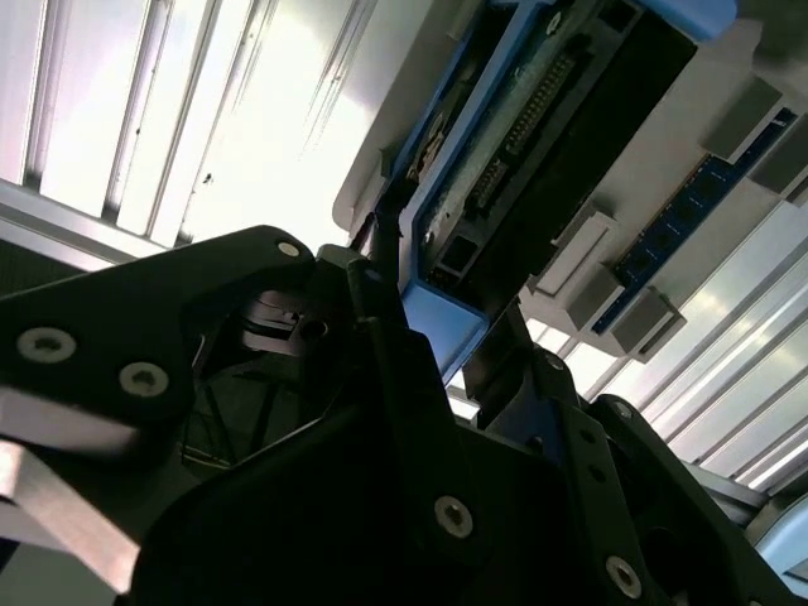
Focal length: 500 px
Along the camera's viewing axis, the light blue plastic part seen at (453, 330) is 4.8 inches out.
